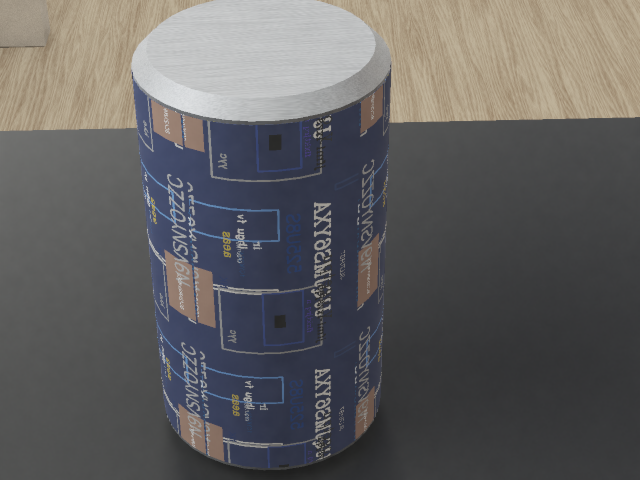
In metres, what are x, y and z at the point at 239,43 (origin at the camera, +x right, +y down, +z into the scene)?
(-0.020, -0.050, 0.322)

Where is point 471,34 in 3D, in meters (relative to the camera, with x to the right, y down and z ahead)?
(0.238, -0.323, 2.006)

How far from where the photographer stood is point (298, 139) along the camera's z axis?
0.992 feet

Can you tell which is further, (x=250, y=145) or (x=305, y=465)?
(x=305, y=465)

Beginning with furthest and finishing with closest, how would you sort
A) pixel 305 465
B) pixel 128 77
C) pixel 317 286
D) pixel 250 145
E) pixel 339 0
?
pixel 339 0
pixel 128 77
pixel 305 465
pixel 317 286
pixel 250 145

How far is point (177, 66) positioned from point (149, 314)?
13.6cm

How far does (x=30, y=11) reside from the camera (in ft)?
6.351

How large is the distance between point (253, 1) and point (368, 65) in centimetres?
4.7

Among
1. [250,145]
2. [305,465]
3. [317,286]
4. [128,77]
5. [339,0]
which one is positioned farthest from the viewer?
[339,0]

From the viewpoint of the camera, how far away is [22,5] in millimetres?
1930

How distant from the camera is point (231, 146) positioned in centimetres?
30.2

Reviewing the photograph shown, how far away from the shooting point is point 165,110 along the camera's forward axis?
1.003 feet

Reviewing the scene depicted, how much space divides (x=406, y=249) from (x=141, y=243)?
9.6 centimetres

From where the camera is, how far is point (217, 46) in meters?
0.321

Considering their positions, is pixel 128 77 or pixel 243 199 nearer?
pixel 243 199

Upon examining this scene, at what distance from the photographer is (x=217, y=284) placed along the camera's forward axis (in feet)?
1.075

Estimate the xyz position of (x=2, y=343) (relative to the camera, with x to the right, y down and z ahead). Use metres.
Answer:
(-0.104, 0.034, 0.416)

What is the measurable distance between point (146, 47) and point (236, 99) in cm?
3.6

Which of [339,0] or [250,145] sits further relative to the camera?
[339,0]

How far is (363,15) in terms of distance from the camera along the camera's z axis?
2064 millimetres

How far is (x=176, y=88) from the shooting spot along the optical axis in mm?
305

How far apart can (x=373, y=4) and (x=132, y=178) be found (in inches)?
64.92

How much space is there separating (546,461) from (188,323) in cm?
11.4
